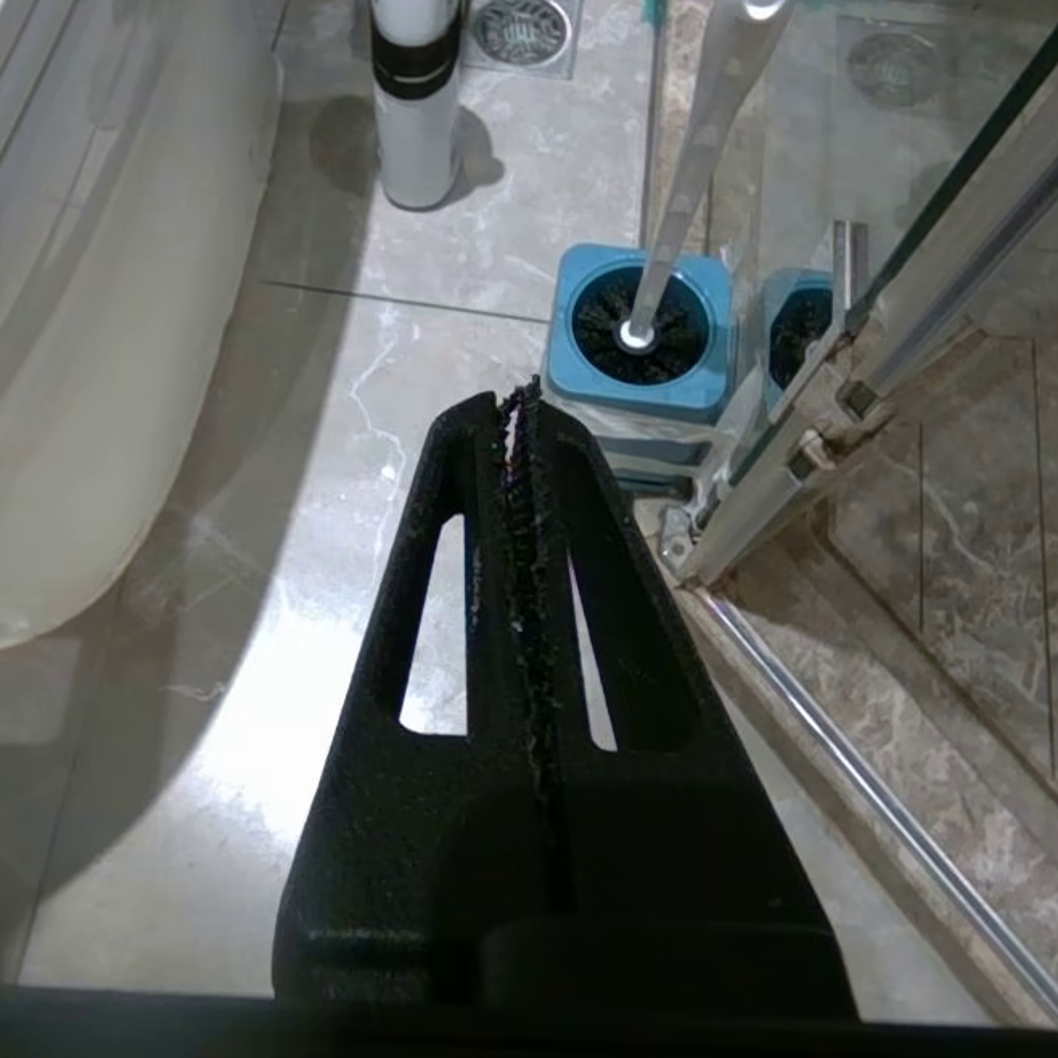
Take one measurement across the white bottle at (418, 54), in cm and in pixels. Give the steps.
Actual size ≈ 5.5 cm
Edges: (373, 54), (457, 54)
Apparent size = 457 − 373 = 84 px
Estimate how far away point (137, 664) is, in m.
0.701
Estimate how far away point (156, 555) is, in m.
0.725
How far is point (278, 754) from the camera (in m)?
0.679
